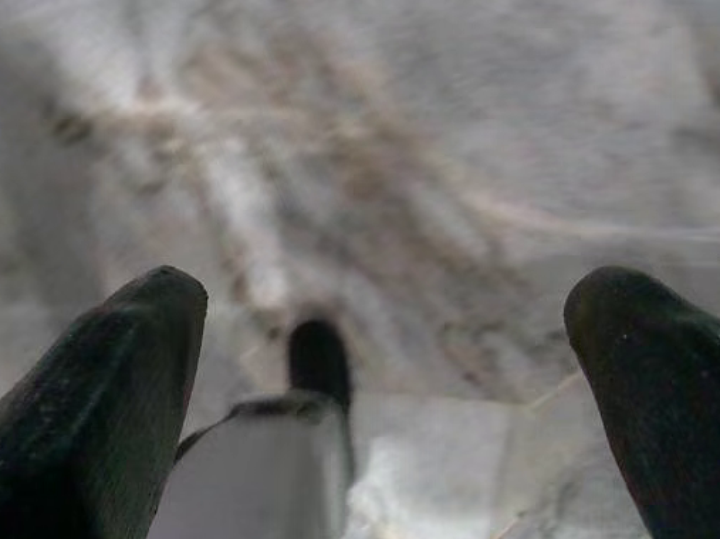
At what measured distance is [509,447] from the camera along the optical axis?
25.10 inches

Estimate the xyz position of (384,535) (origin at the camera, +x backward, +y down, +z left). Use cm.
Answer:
(-63.7, 29.7, -2.7)

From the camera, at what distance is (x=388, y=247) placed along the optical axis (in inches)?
25.41

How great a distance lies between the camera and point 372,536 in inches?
25.07

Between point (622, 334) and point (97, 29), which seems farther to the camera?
point (97, 29)

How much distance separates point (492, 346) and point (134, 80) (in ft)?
1.664

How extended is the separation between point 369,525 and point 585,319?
23.99 inches

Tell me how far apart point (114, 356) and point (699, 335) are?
7.0 cm

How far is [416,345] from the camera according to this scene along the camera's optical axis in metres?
0.642

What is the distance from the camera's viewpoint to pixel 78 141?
66.9 cm

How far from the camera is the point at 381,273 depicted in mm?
645

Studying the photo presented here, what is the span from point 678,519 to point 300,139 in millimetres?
613

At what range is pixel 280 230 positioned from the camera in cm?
64.9

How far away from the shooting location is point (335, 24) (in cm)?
64.9

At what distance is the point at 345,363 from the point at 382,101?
296 millimetres

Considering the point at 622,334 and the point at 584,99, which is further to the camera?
the point at 584,99

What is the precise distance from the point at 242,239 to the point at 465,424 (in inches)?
12.75

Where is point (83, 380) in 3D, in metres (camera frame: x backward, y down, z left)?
(-0.062, 0.012, 0.030)

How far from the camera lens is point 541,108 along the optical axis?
2.110ft

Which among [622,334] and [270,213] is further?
[270,213]

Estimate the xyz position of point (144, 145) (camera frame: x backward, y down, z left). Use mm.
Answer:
(-658, -141, 247)
